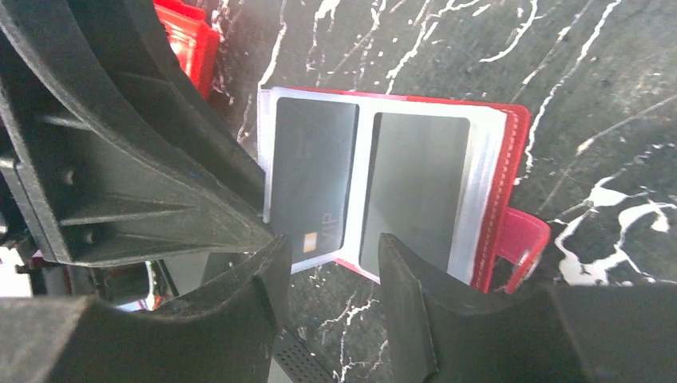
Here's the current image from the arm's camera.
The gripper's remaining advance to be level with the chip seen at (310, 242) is 0.8 inches.
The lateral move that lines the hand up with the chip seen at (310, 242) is 0.5 inches left.
